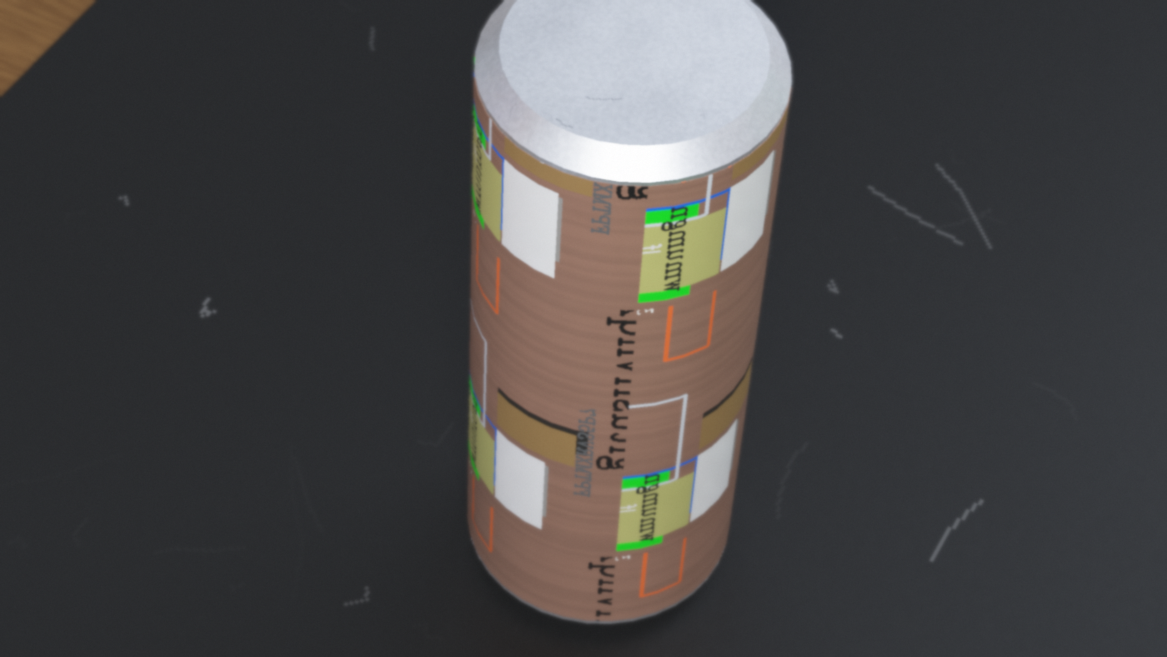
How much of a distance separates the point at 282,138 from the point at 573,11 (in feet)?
0.583

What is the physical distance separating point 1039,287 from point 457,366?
0.131 metres

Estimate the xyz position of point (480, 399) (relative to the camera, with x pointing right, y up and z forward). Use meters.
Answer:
(-0.019, -0.013, 0.494)

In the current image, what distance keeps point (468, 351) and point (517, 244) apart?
0.124 meters

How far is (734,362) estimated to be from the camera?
47.8 centimetres

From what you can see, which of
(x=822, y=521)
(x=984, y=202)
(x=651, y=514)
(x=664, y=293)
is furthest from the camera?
(x=984, y=202)

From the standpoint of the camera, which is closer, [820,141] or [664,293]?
[664,293]

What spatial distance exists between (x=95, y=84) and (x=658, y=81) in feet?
0.730

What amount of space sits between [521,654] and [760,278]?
9.9 cm

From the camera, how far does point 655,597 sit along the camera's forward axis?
0.519m

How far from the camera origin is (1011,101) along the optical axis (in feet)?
2.059

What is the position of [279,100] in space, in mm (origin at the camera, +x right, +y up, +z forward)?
(-71, 53, 618)

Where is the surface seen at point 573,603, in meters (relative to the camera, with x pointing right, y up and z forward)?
(-0.002, -0.053, 0.518)

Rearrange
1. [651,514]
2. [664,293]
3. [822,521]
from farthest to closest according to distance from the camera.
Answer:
[822,521], [651,514], [664,293]

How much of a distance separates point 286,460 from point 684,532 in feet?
0.303

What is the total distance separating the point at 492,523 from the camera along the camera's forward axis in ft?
1.690

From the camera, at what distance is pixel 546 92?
17.04 inches

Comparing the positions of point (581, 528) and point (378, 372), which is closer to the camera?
point (581, 528)

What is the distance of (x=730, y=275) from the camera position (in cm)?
45.4

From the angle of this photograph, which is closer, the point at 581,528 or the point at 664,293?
the point at 664,293

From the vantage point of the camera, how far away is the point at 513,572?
0.520 meters

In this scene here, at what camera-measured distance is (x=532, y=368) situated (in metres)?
0.469

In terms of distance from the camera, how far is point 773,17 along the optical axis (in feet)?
2.109
